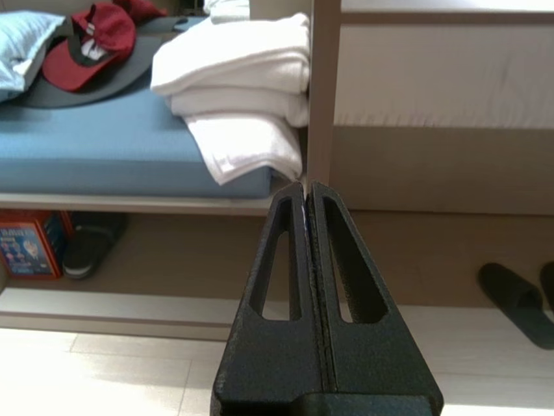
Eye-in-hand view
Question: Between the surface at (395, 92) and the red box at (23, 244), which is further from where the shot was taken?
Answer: red box at (23, 244)

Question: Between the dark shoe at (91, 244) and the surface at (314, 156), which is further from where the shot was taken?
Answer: dark shoe at (91, 244)

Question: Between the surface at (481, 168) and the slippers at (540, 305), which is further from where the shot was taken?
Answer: surface at (481, 168)

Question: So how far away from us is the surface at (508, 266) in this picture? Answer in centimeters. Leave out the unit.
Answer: 121.4

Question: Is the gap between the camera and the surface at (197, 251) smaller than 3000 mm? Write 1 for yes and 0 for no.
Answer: 1

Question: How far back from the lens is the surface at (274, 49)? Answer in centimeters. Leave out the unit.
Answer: 76.6

